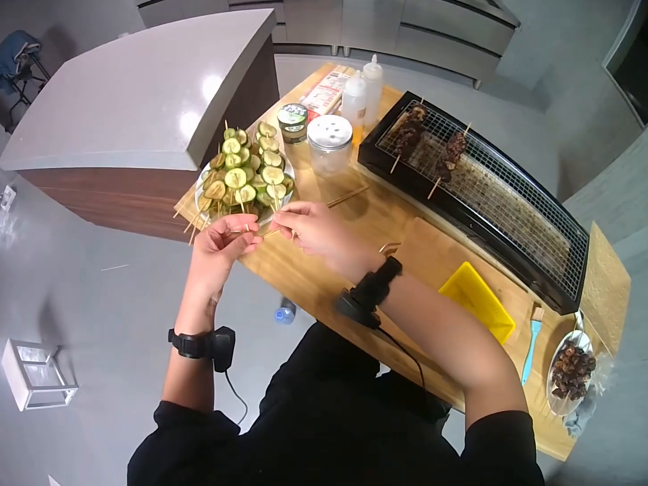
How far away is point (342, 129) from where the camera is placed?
0.48 metres

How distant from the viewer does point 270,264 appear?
19.38 inches

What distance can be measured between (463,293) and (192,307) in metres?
0.45

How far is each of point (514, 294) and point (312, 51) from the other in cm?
215.1

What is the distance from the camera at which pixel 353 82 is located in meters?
0.45

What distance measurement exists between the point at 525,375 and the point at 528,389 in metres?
0.04

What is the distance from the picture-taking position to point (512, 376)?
0.24 metres

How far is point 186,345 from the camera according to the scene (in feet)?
1.13

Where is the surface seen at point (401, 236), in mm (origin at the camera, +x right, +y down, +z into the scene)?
(148, -13, 511)

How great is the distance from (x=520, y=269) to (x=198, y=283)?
60.0 centimetres

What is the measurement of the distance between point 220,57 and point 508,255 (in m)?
2.09

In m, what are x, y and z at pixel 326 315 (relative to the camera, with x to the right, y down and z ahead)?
(0.005, 0.126, 0.463)

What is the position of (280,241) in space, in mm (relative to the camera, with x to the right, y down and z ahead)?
(-81, -3, 506)

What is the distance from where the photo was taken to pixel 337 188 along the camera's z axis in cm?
54.6

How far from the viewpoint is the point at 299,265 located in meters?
0.49

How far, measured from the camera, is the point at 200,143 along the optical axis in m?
0.49

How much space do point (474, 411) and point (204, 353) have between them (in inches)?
14.83

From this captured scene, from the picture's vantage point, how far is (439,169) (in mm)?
476
